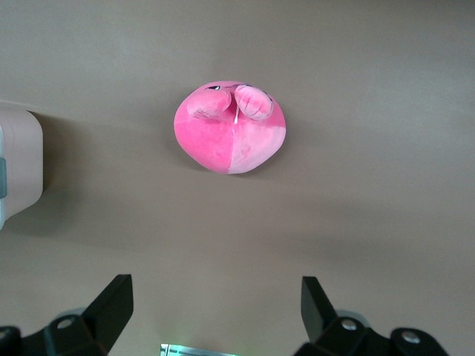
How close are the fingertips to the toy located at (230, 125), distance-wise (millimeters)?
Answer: 283
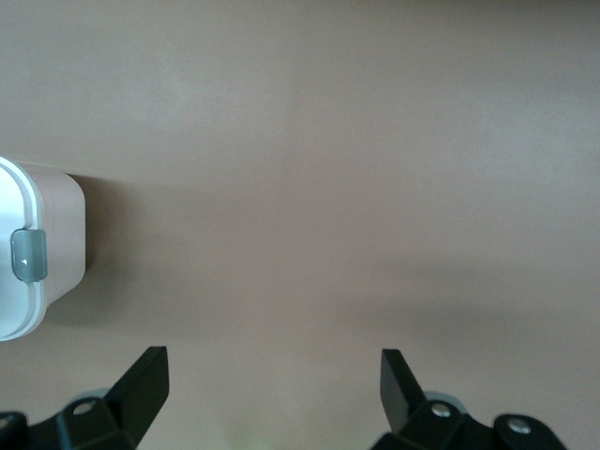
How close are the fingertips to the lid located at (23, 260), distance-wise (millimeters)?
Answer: 421
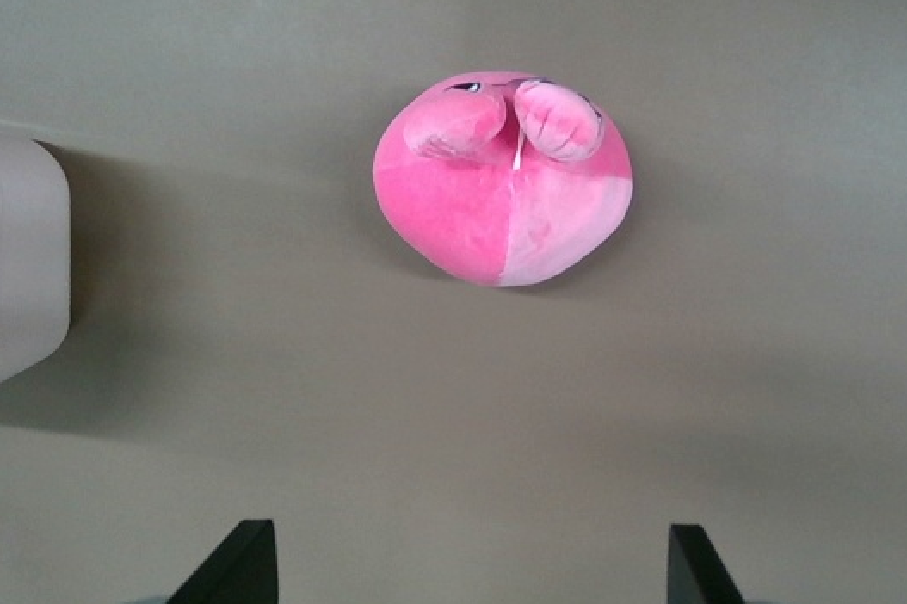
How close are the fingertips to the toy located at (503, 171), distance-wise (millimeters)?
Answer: 284
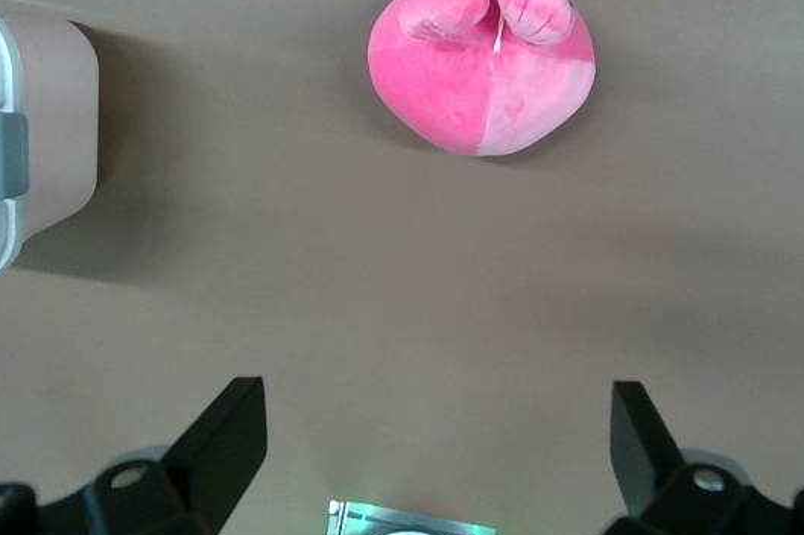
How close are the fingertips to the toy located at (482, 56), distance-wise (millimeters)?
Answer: 291
